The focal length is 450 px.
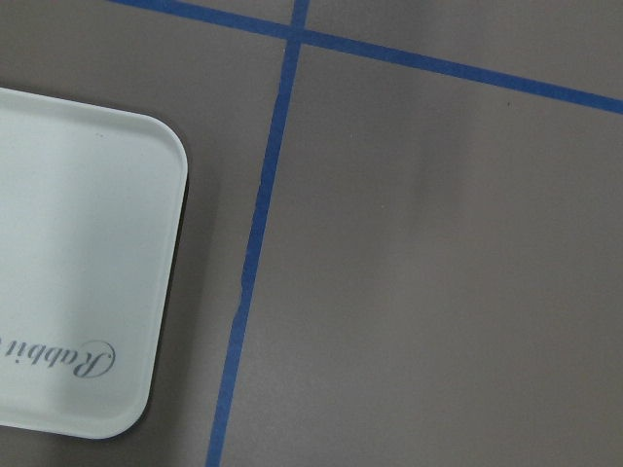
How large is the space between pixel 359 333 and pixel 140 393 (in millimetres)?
162

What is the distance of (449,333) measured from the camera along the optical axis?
0.334 meters

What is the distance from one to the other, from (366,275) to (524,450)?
0.598 ft

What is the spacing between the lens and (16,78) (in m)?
0.309

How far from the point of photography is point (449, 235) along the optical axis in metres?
0.332

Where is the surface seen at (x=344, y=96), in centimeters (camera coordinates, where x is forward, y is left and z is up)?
(32.3, -2.3, 9.7)

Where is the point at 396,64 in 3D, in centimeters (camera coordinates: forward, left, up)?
(32.5, -6.1, 12.1)

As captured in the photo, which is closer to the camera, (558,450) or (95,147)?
(95,147)

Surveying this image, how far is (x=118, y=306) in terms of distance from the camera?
315 millimetres

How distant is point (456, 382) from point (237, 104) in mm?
260

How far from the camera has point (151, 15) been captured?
0.313 m

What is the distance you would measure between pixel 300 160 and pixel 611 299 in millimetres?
259

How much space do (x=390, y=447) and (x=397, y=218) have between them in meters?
0.171

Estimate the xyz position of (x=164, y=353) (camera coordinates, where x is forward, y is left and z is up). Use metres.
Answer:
(0.320, 0.105, -0.087)

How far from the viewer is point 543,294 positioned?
13.29 inches

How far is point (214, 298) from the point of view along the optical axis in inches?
12.66

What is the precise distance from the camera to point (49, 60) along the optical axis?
0.310 metres

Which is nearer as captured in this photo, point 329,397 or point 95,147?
point 95,147

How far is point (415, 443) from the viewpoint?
0.336 m

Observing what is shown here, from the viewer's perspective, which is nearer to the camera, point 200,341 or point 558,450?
point 200,341

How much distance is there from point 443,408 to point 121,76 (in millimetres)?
335
